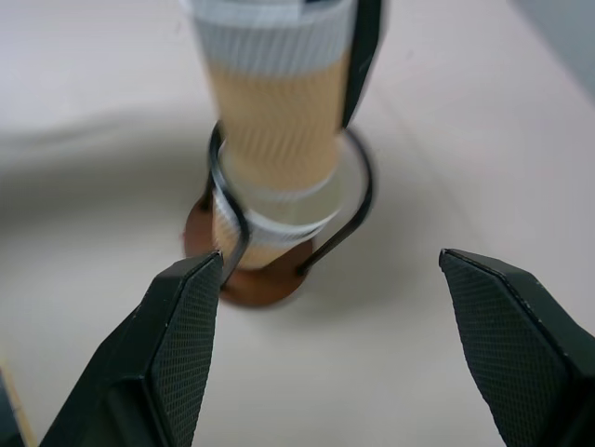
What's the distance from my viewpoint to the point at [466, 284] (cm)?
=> approximately 9.0cm
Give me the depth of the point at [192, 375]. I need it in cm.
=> approximately 7.5cm
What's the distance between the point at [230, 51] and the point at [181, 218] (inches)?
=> approximately 7.9in
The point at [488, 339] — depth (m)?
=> approximately 0.079m
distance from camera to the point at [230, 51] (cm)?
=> approximately 12.0cm
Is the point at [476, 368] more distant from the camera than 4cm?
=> yep
